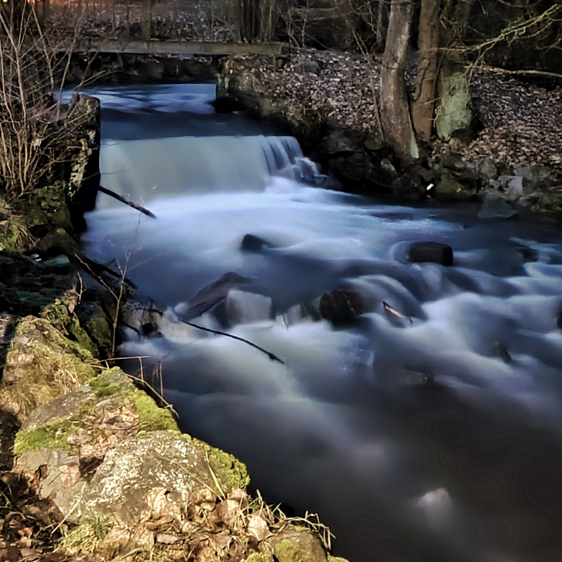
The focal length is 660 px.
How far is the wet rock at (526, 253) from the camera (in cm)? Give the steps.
Edge pixels: (518, 251), (537, 251)
Real span: about 28.6 cm
Apparent span = 537 - 518 = 19 px
Distance from the camera = focal length * real span / apparent span = 660 * 28.6 / 19 = 993.5 cm
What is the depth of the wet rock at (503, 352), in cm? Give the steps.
Edge pixels: (496, 343), (508, 363)
Real span: about 26.1 cm
Apparent span = sqrt((508 - 496)^2 + (363 - 343)^2) = 23 px
Distance from the camera = focal length * real span / apparent span = 660 * 26.1 / 23 = 749.0 cm
